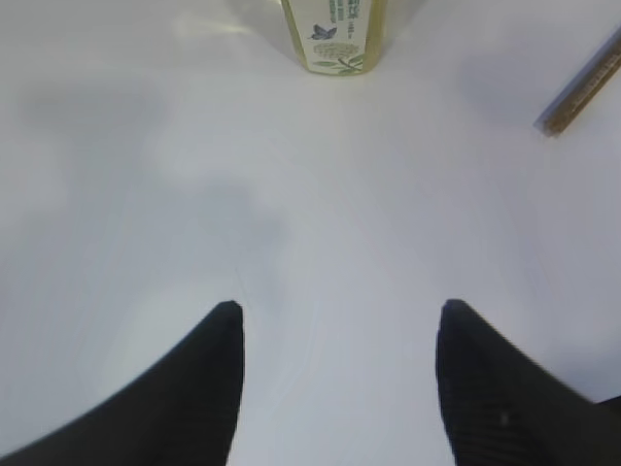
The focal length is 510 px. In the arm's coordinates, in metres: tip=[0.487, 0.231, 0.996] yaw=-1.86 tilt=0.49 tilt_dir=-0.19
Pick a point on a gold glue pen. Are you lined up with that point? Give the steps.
Gold glue pen: at (578, 99)
Going straight down, the gripper lands at: (351, 286)
Offset right in the image ≈ 0.153 m
Offset up in the image ≈ 0.129 m
Image right, in the arm's axes = (cos(yaw), sin(yaw)) = (cos(-1.86), sin(-1.86)) = (-0.285, -0.958)
Image up, in the arm's axes = (-sin(yaw), cos(yaw)) = (0.958, -0.285)
Move = offset right × image right + offset up × image up = 0.153 × (-0.285, -0.958) + 0.129 × (0.958, -0.285) = (0.080, -0.183) m
Target = tip + move = (0.487, 0.231) + (0.080, -0.183) = (0.567, 0.048) m
Length of the move = √(0.080² + (-0.183)²) = 0.200 m
Lined up (within 0.02 m)? 0.200 ≥ 0.02, so no
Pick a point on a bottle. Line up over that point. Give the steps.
Bottle: at (333, 7)
Going straight down, the gripper lands at: (351, 286)
Offset right in the image ≈ -0.008 m
Offset up in the image ≈ 0.148 m
Image right, in the arm's axes = (cos(yaw), sin(yaw)) = (cos(-1.86), sin(-1.86)) = (-0.285, -0.958)
Image up, in the arm's axes = (-sin(yaw), cos(yaw)) = (0.958, -0.285)
Move = offset right × image right + offset up × image up = -0.008 × (-0.285, -0.958) + 0.148 × (0.958, -0.285) = (0.144, -0.035) m
Target = tip + move = (0.487, 0.231) + (0.144, -0.035) = (0.631, 0.196) m
Length of the move = √(0.144² + (-0.035)²) = 0.148 m
Lined up before the move (within 0.02 m)? 0.148 ≥ 0.02, so no
